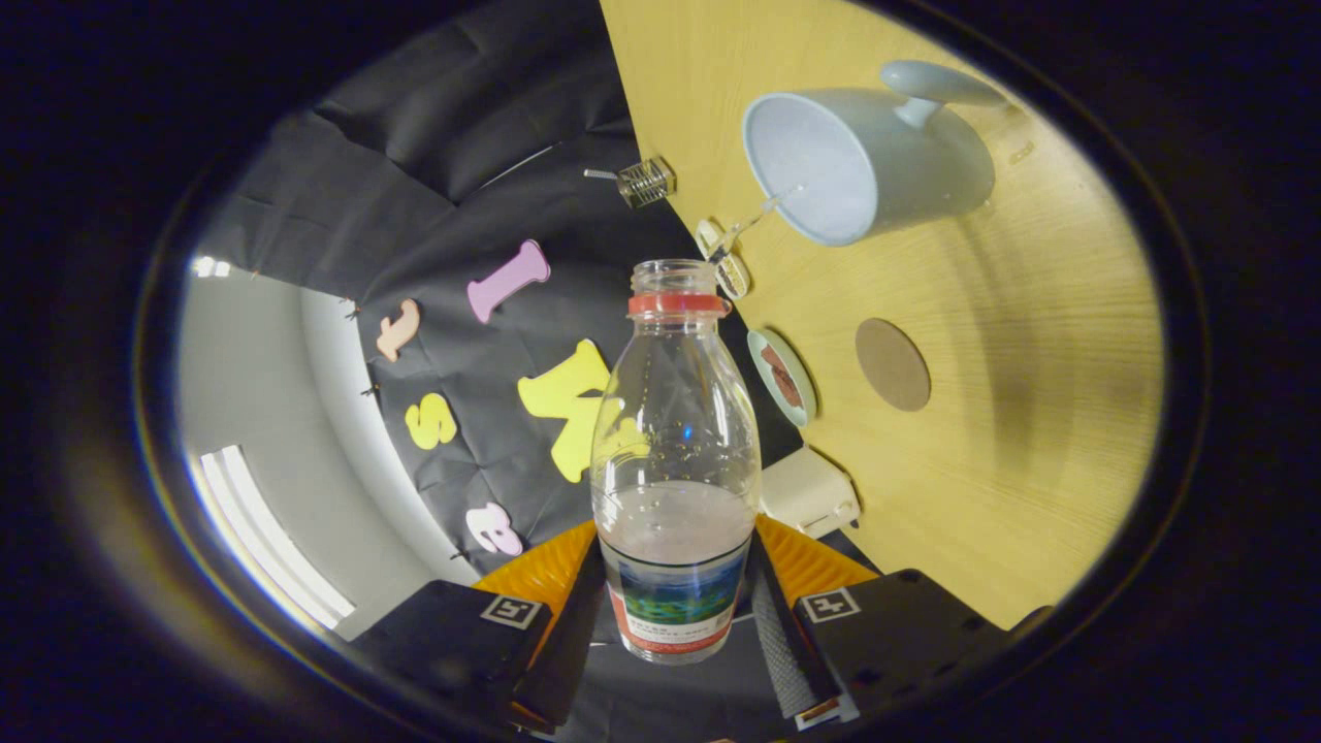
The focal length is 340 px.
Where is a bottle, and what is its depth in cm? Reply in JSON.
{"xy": [676, 450], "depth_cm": 9.6}
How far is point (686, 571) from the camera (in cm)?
9.5
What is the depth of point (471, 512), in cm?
100.8
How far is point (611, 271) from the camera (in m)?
0.820
